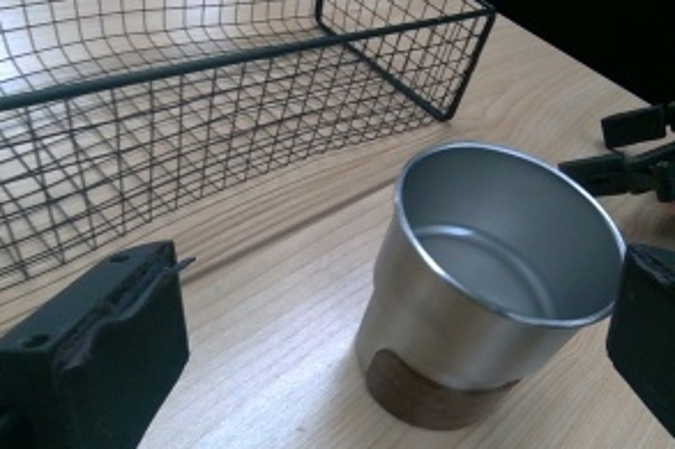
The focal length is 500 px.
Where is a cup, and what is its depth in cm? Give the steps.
Pixel: (496, 270)
Opposite edges: (457, 426), (527, 156)
Size in pixels = sqrt((527 - 457)^2 + (426 - 156)^2) = 279 px
Real size: about 10.4 cm
Distance = focal length * real size / size in pixels = 500 * 10.4 / 279 = 18.6 cm
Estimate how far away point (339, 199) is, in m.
0.271
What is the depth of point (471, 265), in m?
0.196
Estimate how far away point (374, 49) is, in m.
0.389
